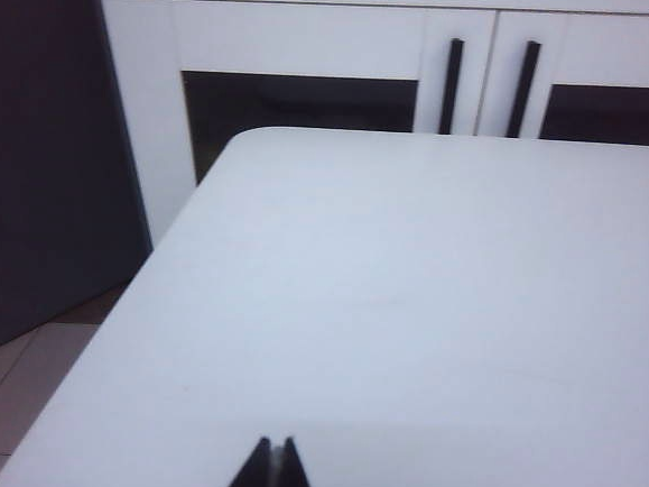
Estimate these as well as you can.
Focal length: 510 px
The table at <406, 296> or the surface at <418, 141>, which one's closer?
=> It looks like the table at <406, 296> is nearer.
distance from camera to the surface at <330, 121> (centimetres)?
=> 59cm from the camera.
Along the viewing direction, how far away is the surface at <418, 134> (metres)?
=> I'd say 0.54m.
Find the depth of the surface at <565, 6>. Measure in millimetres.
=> 506mm from the camera.
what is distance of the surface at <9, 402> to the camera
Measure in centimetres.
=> Its depth is about 113cm.
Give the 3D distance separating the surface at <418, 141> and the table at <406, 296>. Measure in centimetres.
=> That's roughly 26cm.
